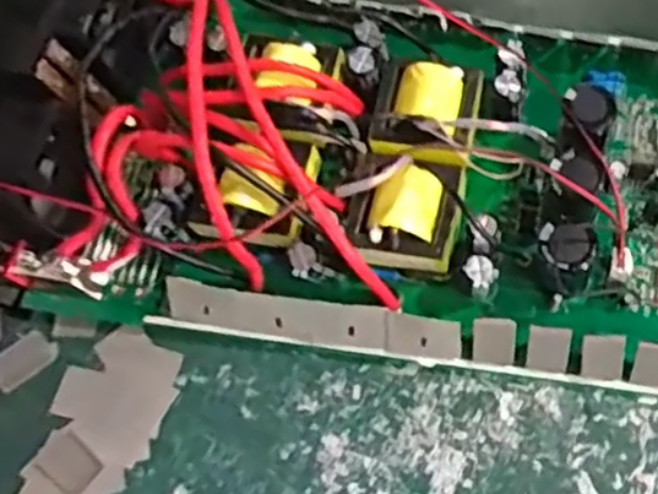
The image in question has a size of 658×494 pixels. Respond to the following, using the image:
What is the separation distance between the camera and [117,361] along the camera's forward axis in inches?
15.14

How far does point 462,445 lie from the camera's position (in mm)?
332

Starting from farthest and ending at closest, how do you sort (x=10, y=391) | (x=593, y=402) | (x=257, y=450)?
(x=10, y=391), (x=257, y=450), (x=593, y=402)

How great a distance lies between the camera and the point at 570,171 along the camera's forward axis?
31.7 cm

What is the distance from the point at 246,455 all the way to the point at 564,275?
159 mm

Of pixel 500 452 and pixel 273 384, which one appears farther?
pixel 273 384

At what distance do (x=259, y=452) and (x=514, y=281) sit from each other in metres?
0.134

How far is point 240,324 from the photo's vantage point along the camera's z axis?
14.31 inches

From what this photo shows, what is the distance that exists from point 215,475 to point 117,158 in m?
0.141

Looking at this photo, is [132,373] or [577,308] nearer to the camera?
[577,308]

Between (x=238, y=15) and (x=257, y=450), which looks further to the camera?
(x=238, y=15)

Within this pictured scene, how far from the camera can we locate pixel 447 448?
1.095 ft

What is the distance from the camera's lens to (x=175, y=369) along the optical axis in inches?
14.85

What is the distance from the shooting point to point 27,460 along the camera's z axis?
0.383 metres

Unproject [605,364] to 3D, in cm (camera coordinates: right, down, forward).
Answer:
(11.7, 5.0, 31.1)

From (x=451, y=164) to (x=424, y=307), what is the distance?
6.5 centimetres

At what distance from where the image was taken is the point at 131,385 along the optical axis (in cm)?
37.8

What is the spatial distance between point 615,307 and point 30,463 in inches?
10.36

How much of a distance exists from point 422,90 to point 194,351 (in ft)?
0.511

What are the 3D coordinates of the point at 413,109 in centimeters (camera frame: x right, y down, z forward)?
(3.9, -6.1, 34.9)

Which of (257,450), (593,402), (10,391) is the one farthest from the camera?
(10,391)

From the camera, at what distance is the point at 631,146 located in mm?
353

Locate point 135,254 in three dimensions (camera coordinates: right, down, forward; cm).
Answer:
(-7.8, 0.4, 37.4)
